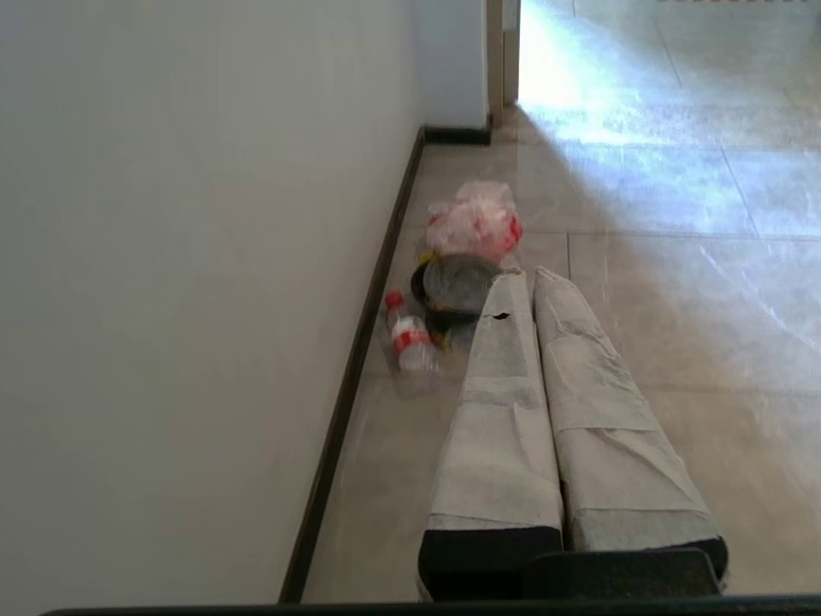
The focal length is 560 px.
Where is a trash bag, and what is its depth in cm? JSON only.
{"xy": [475, 228], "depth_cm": 107.4}
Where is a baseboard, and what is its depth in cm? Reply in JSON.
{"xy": [353, 373], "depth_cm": 92.8}
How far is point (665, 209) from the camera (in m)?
1.261
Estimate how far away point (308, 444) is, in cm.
75.3
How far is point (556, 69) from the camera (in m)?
1.811
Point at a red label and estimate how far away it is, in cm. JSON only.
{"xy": [410, 336], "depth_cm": 93.4}
